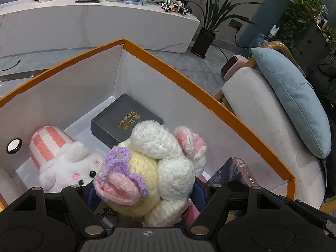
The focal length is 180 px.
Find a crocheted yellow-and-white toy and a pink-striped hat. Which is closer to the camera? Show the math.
Crocheted yellow-and-white toy: at (161, 156), depth ≈ 11.7 cm
Pink-striped hat: at (47, 144), depth ≈ 16.2 cm
Comparison: 11.7 < 16.2
Closer to the camera: crocheted yellow-and-white toy
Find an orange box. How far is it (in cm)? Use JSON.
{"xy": [184, 78], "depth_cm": 19.9}
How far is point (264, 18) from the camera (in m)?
1.257
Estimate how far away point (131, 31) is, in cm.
98.9
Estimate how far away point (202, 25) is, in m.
1.231
